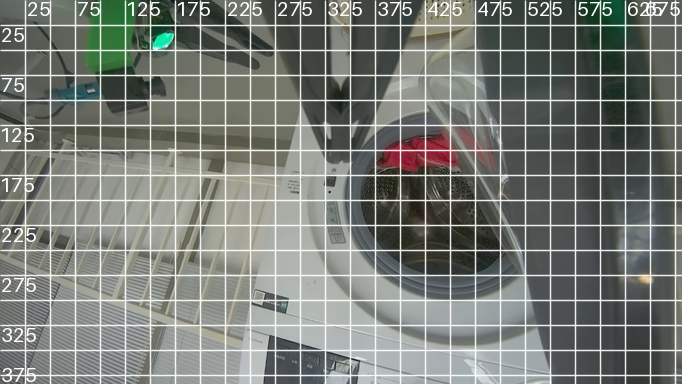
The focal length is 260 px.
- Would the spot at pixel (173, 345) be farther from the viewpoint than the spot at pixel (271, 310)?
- yes
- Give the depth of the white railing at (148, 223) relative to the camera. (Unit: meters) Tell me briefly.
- 1.452 m.
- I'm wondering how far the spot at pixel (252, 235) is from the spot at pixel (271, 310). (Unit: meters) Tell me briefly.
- It comes to 1.097 m.
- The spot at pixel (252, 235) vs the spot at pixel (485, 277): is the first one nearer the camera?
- no
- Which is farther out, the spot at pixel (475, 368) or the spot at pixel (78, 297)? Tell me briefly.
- The spot at pixel (78, 297) is more distant.
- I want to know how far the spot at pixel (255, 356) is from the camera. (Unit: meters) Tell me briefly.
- Around 0.422 m.
